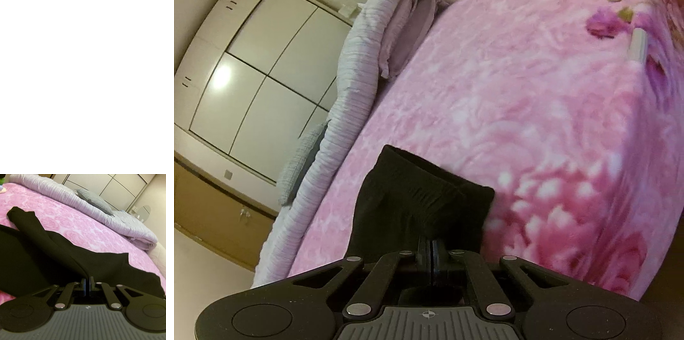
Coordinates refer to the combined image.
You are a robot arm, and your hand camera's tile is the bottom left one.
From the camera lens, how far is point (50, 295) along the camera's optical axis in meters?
0.071

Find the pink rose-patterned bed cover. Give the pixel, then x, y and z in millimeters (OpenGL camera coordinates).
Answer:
(67, 221), at (-90, 198, -499)

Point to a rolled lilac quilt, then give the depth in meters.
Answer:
(67,198), 0.703 meters

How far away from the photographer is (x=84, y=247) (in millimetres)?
377

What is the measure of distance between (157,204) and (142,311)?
7.679ft

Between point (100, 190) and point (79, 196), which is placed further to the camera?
point (100, 190)

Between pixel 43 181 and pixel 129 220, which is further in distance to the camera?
pixel 129 220

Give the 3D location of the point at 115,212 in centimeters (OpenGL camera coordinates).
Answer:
(52.9, 73.2, -137.2)

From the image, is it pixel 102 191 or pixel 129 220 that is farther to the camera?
pixel 102 191

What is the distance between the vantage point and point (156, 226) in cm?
132.2

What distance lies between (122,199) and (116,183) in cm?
44.7

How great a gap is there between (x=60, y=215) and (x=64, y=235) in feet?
0.747

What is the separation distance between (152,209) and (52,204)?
6.673ft

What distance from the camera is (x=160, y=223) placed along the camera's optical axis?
1239 mm

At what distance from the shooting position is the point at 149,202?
155.8cm

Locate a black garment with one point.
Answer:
(25, 253)

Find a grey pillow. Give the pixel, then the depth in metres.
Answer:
(95,202), 0.797 metres

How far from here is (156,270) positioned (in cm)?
88.7

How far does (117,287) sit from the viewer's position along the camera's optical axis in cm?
8.6

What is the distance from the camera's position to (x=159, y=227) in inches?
49.55

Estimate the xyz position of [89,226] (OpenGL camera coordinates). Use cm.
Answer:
(4.5, 21.0, -63.3)
